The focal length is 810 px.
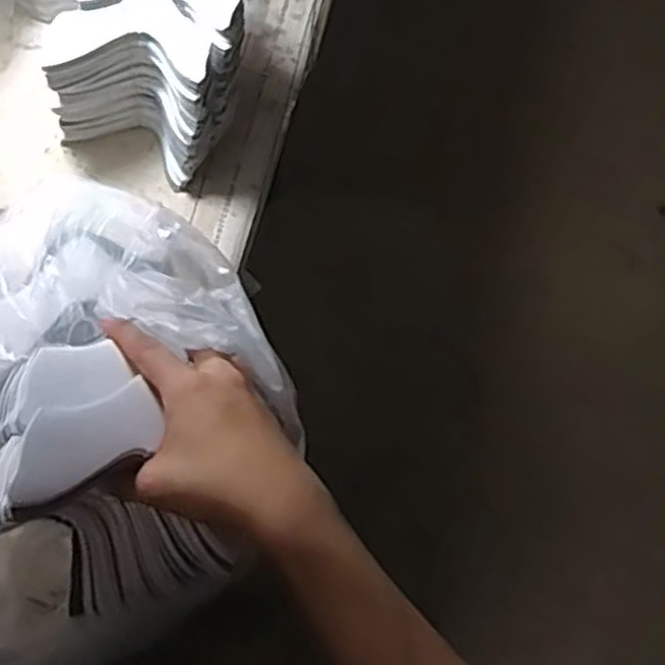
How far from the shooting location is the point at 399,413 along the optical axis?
1.70 m

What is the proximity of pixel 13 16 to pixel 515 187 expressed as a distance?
1.05 metres

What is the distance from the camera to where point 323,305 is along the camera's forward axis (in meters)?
1.72

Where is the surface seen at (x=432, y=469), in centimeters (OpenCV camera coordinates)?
(18.8, 26.4, 167.8)

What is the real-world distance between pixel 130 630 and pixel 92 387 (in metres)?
0.15

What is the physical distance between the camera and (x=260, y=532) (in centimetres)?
43.1

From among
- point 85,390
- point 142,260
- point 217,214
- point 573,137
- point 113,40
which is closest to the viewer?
point 85,390

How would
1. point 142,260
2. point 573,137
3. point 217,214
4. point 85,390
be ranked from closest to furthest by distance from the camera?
point 85,390 < point 142,260 < point 217,214 < point 573,137

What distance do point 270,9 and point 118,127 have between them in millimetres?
238

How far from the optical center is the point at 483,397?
5.453 feet

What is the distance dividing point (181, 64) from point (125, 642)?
0.47 metres

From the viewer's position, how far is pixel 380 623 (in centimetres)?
42.4

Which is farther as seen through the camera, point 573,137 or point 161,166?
point 573,137

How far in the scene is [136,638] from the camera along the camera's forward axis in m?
0.50

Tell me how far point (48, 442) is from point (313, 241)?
132.5cm

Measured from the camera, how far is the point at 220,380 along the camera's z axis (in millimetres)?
482

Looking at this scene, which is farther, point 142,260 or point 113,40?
point 113,40

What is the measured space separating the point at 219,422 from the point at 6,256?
0.23 metres

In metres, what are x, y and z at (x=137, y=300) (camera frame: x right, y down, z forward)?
(-0.131, -0.021, 0.532)

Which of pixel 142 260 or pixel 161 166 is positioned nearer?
pixel 142 260

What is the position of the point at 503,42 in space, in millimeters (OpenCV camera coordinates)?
(334, -575, 1618)

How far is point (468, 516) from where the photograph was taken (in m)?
1.65

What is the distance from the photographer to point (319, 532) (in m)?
0.43
